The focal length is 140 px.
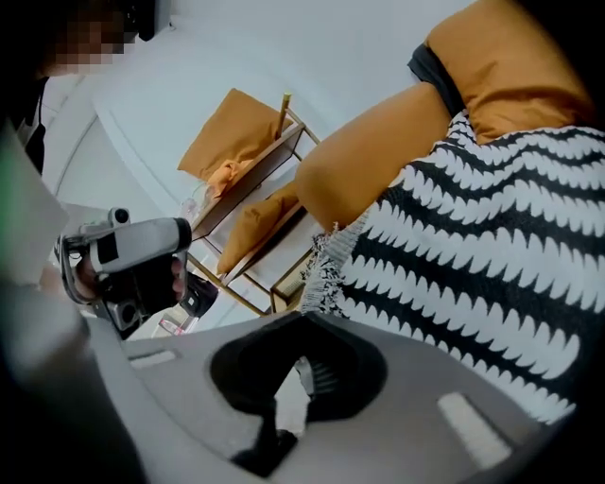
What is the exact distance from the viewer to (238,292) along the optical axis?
0.790m

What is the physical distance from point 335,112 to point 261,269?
101.6cm

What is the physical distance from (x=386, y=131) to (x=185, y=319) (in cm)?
155.9

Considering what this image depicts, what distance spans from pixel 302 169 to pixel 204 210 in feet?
1.419

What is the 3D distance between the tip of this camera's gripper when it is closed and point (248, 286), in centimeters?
79.8

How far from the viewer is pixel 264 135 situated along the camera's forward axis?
1.996 feet

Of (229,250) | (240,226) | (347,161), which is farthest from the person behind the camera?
(229,250)

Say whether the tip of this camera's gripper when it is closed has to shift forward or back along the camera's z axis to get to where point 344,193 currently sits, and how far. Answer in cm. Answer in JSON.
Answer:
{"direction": "forward", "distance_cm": 4.6}

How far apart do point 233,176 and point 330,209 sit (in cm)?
41.7

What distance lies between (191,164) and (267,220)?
56.4 centimetres

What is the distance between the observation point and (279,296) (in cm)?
85.3

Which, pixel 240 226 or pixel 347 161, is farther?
pixel 240 226

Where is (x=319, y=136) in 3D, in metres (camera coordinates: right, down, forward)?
(0.091, -0.675, 0.794)

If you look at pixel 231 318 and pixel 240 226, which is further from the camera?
pixel 231 318

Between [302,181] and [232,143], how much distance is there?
2.174 feet

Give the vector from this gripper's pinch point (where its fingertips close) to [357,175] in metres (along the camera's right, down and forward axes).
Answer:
(0.068, -0.129, 0.043)

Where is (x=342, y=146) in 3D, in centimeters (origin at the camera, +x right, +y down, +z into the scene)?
(4.4, -11.1, 14.7)

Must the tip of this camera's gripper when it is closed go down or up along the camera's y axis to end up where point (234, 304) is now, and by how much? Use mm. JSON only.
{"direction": "down", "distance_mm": 348}

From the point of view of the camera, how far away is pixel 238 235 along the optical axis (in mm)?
429

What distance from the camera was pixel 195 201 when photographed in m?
0.526

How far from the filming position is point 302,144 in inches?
29.60

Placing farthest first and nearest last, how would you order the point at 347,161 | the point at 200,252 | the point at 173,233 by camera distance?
the point at 200,252 → the point at 347,161 → the point at 173,233

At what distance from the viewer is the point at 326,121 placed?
690 millimetres

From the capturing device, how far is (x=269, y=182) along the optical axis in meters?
0.760

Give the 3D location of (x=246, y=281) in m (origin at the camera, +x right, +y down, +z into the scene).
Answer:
(-0.347, 0.237, 0.789)

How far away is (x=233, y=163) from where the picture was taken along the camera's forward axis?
41.9 centimetres

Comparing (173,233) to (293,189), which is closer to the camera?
(173,233)
